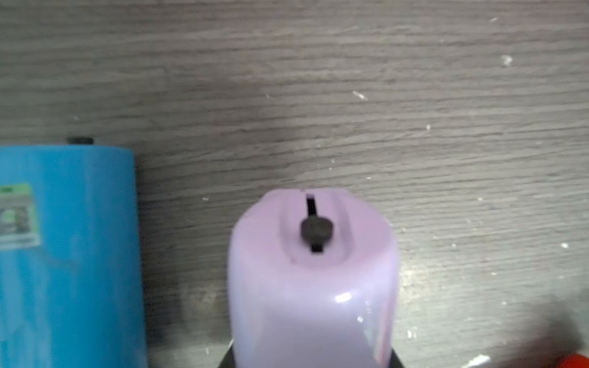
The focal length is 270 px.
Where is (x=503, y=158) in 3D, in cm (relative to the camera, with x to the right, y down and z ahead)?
(8.6, -1.0, 10.7)

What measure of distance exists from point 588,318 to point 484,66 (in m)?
0.123

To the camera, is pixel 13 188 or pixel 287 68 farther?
pixel 287 68

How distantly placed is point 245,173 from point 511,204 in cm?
11.1

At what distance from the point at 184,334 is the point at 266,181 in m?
0.066

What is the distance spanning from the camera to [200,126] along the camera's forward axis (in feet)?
0.320

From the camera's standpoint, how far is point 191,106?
96 mm

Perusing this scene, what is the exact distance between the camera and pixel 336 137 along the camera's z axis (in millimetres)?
102

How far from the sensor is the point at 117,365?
8.2 centimetres

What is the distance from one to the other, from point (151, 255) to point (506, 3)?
16.0 cm

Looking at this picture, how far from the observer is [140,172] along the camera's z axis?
0.098m

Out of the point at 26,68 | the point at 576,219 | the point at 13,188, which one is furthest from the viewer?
the point at 576,219

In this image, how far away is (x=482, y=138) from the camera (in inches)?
4.16

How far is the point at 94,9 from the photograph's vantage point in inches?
3.56

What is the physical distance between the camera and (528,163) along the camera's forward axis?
108 millimetres

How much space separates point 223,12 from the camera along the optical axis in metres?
0.093

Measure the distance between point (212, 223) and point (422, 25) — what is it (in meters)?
0.104

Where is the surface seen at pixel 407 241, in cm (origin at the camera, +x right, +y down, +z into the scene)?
(4.7, 2.2, 10.9)

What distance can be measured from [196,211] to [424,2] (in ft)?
0.361

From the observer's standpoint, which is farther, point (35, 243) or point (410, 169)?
point (410, 169)

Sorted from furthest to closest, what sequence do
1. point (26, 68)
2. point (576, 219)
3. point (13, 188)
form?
point (576, 219) → point (26, 68) → point (13, 188)

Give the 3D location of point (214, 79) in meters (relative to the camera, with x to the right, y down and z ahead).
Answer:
(-0.027, -0.034, 0.096)

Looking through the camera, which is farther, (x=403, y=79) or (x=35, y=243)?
(x=403, y=79)
